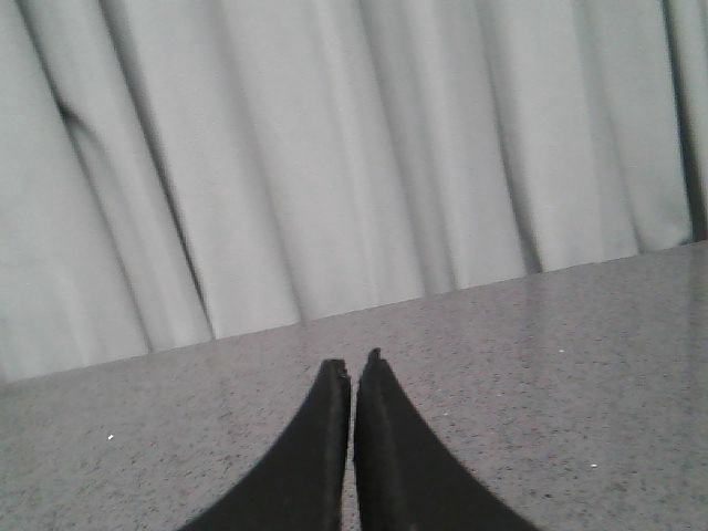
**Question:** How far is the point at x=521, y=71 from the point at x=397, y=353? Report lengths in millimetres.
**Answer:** Roughly 361 millimetres.

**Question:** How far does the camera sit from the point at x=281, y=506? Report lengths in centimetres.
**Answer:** Roughly 6.5 centimetres.

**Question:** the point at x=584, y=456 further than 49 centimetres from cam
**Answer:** No.

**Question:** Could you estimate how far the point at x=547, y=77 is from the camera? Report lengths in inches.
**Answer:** Roughly 25.3 inches.

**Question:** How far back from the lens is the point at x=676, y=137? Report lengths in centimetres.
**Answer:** Roughly 71.6 centimetres.

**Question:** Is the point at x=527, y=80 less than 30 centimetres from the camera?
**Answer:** No.

